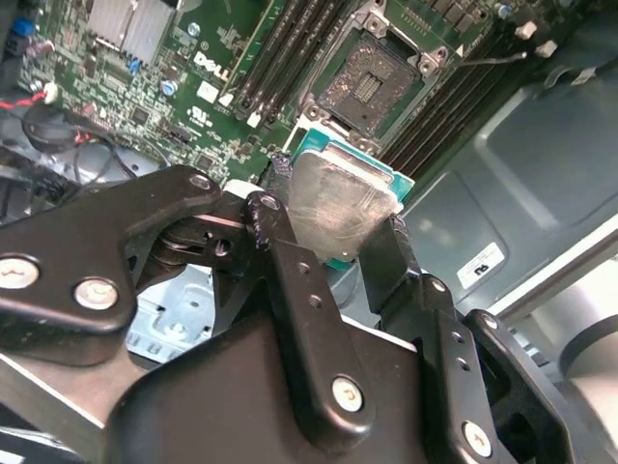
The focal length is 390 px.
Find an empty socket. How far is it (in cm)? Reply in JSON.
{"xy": [372, 83], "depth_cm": 27.4}
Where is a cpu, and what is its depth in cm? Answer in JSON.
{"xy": [339, 193], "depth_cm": 14.2}
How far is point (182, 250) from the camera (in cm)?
10.0
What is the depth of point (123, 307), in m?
0.061
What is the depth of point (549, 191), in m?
0.215
